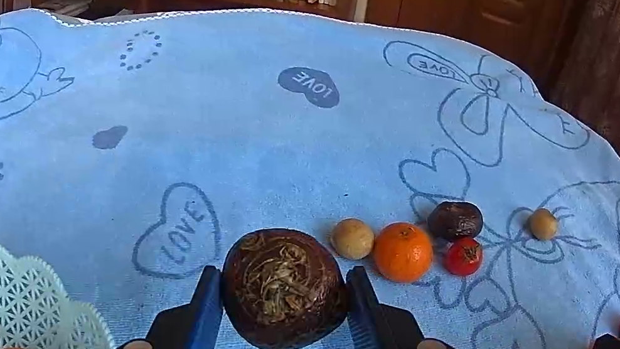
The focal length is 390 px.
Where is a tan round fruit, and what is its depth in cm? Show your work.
Location: (351, 237)
Edges: (330, 235), (373, 242)
Size in pixels = √((373 − 330)² + (242 − 235)²) = 44 px
Physical size ≈ 2.8 cm
Distance from the camera = focal length × physical size ÷ size in pixels = 390 × 2.8 ÷ 44 = 24.8 cm
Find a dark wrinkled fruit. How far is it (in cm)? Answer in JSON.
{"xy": [454, 220], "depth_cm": 25.3}
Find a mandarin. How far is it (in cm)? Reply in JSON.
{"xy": [401, 252], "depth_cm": 22.5}
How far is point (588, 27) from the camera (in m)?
0.888
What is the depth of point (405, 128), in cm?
36.7
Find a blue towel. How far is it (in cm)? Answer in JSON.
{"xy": [223, 121], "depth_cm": 34.4}
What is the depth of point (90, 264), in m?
0.221
